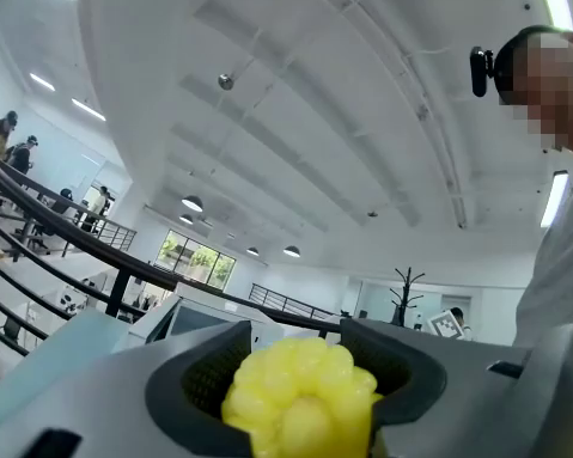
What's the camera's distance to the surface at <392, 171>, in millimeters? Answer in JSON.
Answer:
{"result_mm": 2914}
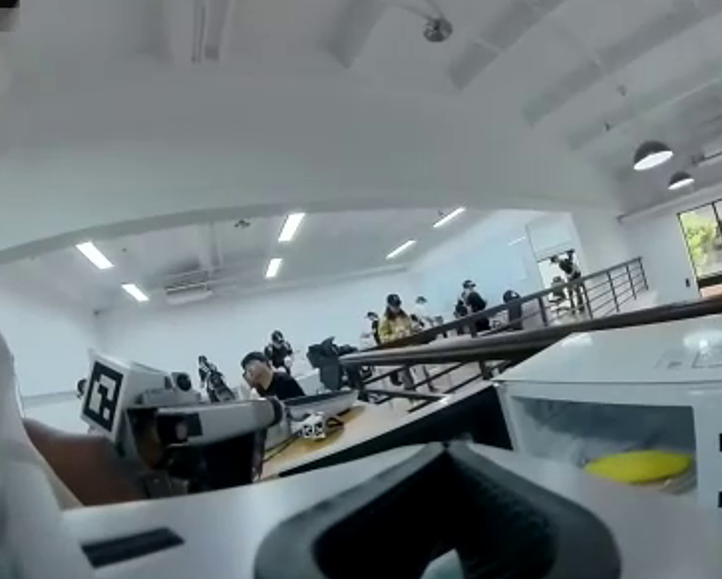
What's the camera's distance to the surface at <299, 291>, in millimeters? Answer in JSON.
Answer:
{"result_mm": 6118}
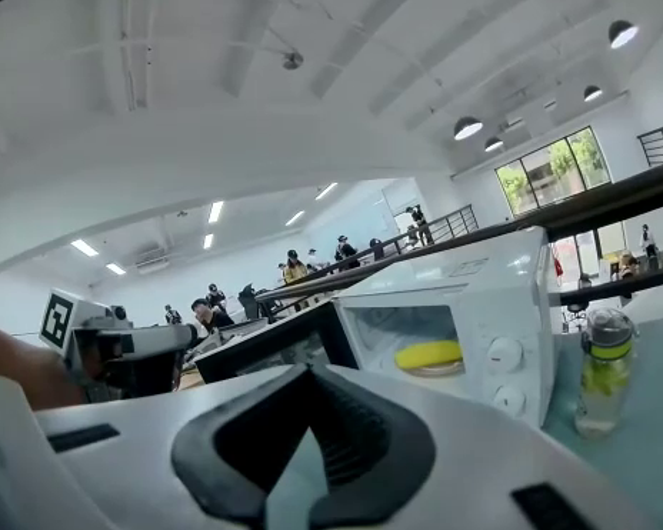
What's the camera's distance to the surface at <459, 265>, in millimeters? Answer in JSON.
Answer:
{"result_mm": 346}
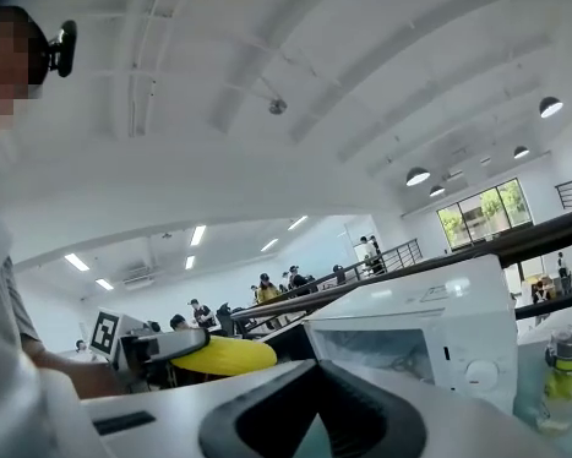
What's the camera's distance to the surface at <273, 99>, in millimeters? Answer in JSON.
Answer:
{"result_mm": 1873}
